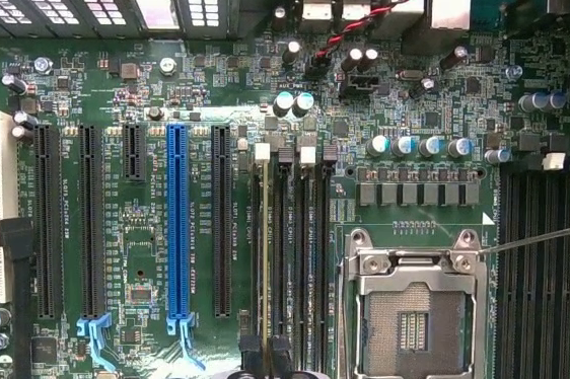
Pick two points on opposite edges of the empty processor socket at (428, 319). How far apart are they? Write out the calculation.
Actual size ≈ 6.9 cm
Edges: (353, 321), (486, 319)
Apparent size = √((486 − 353)² + (321 − 319)²) = 133 px
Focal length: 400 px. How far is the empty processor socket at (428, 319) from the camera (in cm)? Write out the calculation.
Distance = focal length × actual size / apparent size = 400 × 6.9 / 133 = 20.8 cm
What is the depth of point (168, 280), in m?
0.186
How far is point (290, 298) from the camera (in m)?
0.196
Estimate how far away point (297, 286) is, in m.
0.195
